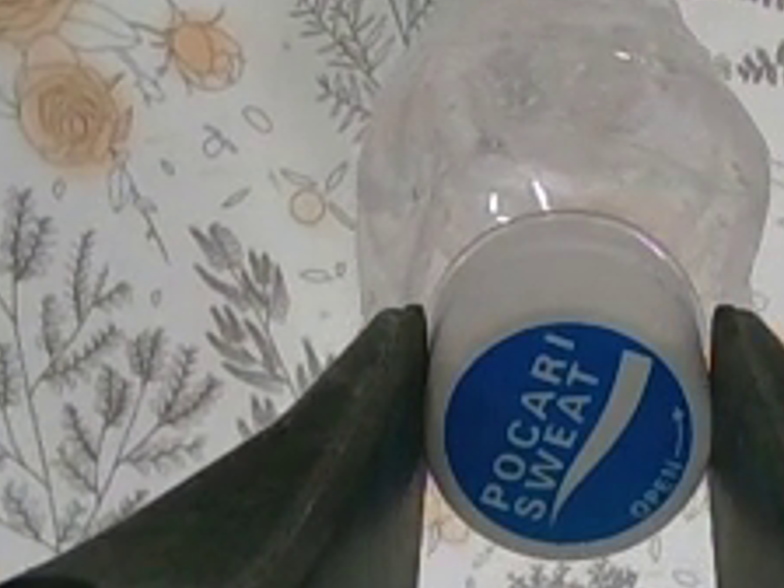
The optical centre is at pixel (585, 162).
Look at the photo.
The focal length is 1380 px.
[request] x, y, z in m of the label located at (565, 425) relative to the camera (x right, y down, z forward)?
[reply] (-0.002, 0.026, 0.136)
